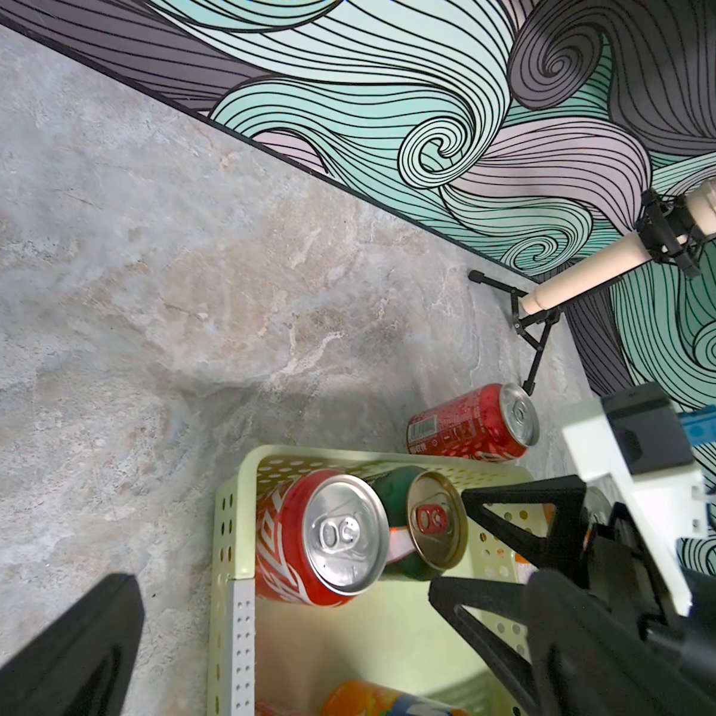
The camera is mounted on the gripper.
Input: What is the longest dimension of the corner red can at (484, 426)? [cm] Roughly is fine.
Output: approx. 12 cm
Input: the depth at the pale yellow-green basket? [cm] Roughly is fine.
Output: approx. 32 cm
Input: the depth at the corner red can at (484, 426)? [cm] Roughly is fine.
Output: approx. 34 cm
